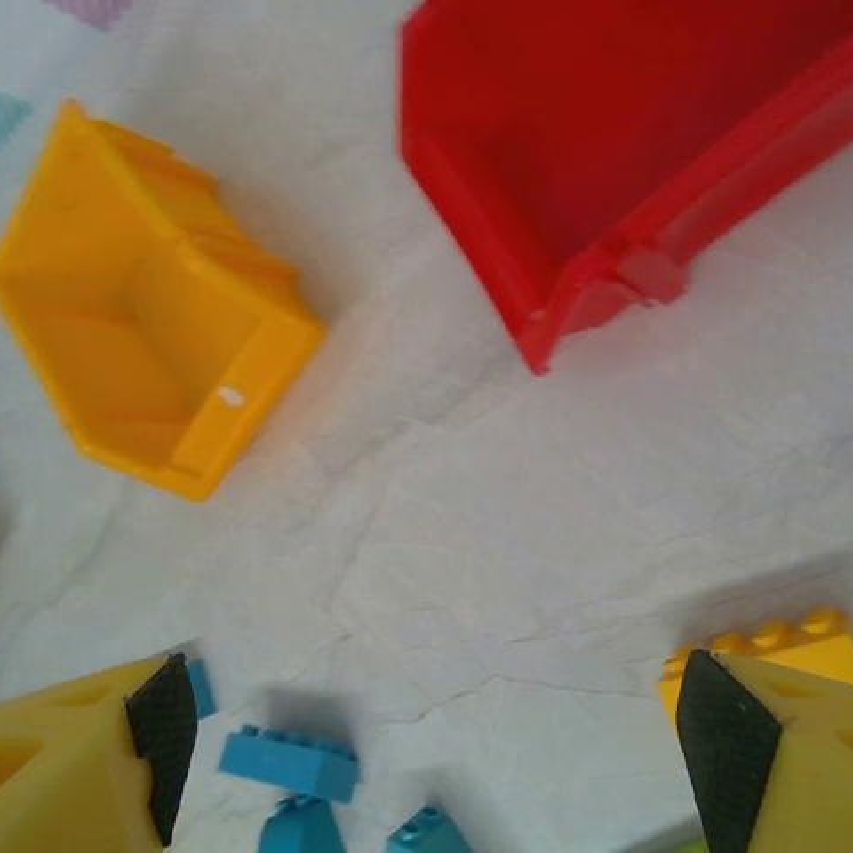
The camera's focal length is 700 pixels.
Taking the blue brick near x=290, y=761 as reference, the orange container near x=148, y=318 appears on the left side in the photo.
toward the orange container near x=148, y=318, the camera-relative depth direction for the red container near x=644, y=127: farther
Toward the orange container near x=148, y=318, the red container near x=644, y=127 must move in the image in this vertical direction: down.
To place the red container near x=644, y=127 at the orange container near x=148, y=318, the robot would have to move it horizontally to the left in the image.
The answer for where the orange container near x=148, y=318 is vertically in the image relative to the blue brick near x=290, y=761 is up.
